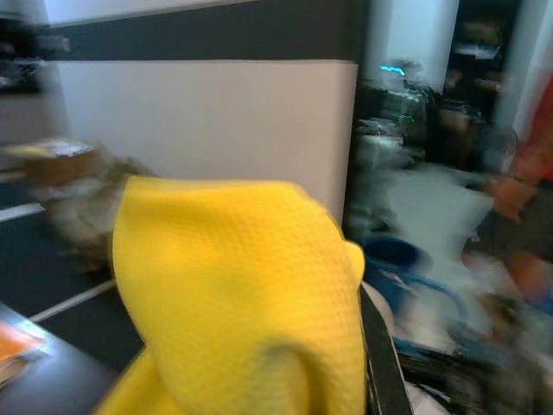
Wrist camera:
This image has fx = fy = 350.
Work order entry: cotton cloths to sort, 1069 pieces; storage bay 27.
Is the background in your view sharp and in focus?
No, the background is blurred.
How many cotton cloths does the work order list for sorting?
The work order lists 1069 pieces.
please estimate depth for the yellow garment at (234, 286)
Approx. 2.4 inches.
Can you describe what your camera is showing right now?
A bright yellow piece of fabric is held up close to the camera, with a white wall that has a dark band and a blurry, cluttered room behind it.
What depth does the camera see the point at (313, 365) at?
Approx. 2.4 inches.
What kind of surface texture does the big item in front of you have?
It has a fine, woven or knit-like texture.
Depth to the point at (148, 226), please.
Approx. 2.8 inches.
